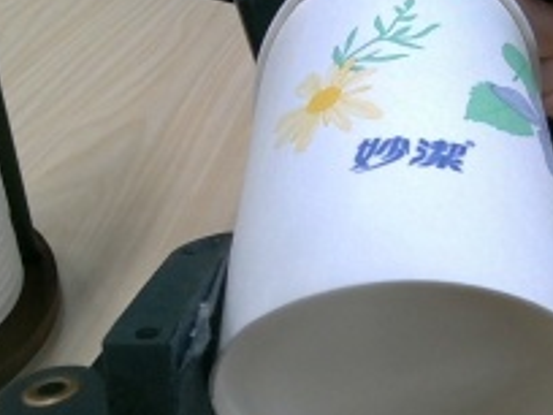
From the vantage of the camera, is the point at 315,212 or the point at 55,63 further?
the point at 55,63

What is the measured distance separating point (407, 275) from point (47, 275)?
0.663 ft

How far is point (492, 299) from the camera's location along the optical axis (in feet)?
0.207

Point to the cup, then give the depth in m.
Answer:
(405, 210), 0.068 m

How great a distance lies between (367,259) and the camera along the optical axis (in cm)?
6.5

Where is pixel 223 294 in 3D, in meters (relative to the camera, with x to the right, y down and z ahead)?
(-0.007, 0.012, 0.083)

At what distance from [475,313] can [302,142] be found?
0.033 m

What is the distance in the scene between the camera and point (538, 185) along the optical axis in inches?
2.97

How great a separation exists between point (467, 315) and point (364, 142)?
1.02 inches

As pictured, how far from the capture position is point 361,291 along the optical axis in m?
0.064

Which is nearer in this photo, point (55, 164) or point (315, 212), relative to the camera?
point (315, 212)

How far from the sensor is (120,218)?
284 mm

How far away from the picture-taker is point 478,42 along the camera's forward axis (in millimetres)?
89

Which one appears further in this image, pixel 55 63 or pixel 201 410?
pixel 55 63

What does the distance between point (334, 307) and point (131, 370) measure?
2.5cm

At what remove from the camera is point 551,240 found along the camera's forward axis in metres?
0.071

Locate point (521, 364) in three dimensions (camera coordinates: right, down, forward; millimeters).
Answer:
(31, 20, 71)

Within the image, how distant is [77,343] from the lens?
0.227 meters
